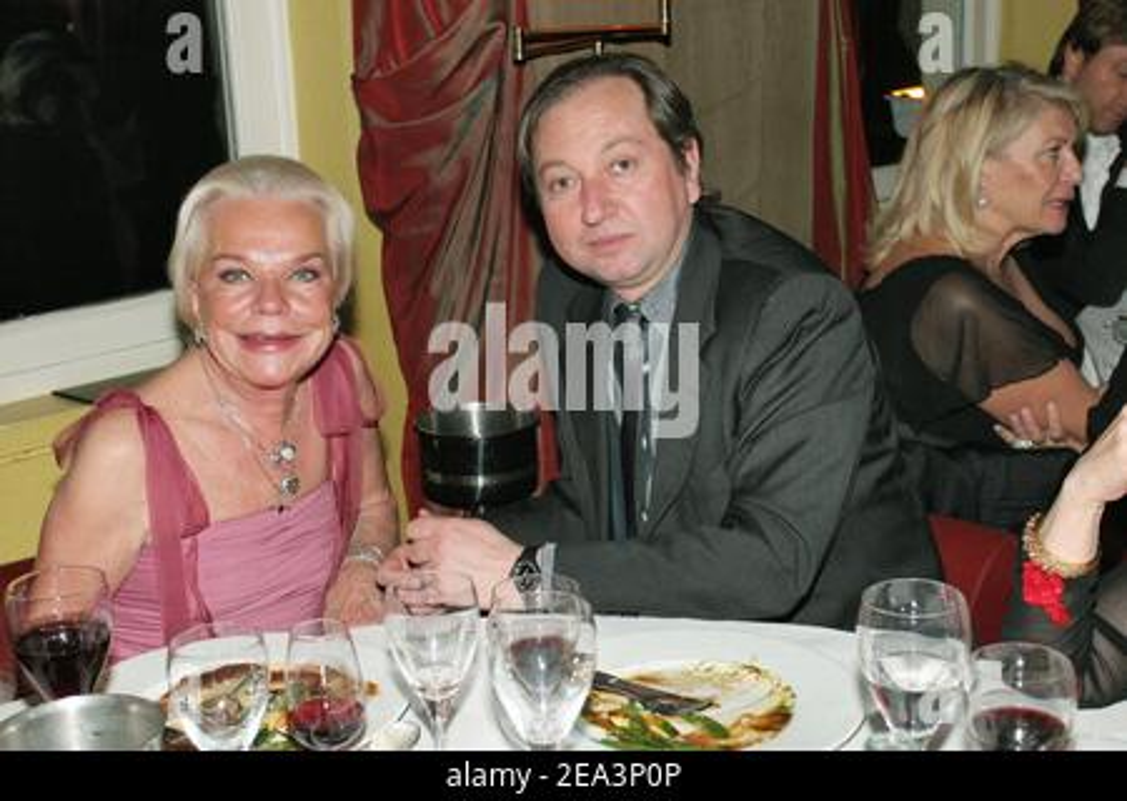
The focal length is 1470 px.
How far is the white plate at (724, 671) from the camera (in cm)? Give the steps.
Edges: (585, 708), (862, 712)
Physical size ≈ 32.2 cm
Size in pixels = sqrt((862 - 585)^2 + (712 - 708)^2) = 277 px
Distance = focal length * physical size / size in pixels = 1470 * 32.2 / 277 = 170.9 cm
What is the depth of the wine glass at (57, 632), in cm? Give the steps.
Edges: (56, 566), (56, 699)
Physical size ≈ 14.9 cm
Size in pixels = 699 - 566 = 133 px
Distance = focal length * physical size / size in pixels = 1470 * 14.9 / 133 = 164.7 cm
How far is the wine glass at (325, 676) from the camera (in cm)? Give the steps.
Edges: (322, 618), (328, 750)
Physical size ≈ 13.2 cm
Size in pixels = sqrt((328 - 322)^2 + (750 - 618)^2) = 132 px
Distance = focal length * physical size / size in pixels = 1470 * 13.2 / 132 = 147.0 cm
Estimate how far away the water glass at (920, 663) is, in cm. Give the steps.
Edges: (914, 577), (914, 750)
Physical size ≈ 16.7 cm
Size in pixels = 750 - 577 = 173 px
Distance = focal length * physical size / size in pixels = 1470 * 16.7 / 173 = 141.9 cm
